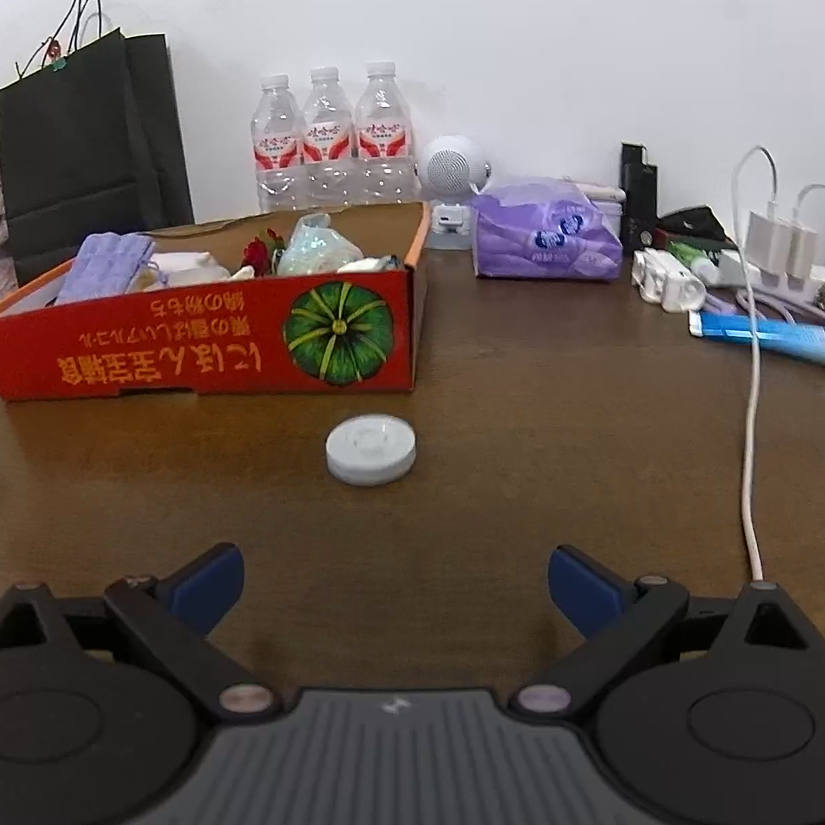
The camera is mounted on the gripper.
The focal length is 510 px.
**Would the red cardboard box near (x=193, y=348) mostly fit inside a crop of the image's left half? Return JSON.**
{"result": "yes"}

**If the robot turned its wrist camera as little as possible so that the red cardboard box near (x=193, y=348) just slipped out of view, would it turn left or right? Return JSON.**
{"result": "right"}

